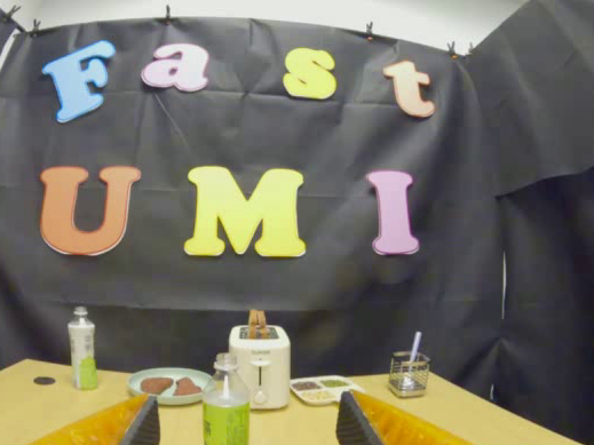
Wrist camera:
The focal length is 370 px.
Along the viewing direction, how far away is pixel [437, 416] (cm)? Estimated at 57.6 centimetres.
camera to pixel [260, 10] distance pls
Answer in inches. Around 49.3 inches.
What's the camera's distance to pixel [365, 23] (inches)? The camera is 52.9 inches from pixel [365, 23].
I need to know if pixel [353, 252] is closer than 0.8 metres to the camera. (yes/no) No
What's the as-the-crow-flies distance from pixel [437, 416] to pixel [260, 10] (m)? Close to 1.612 metres.
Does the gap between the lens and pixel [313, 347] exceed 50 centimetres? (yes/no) Yes
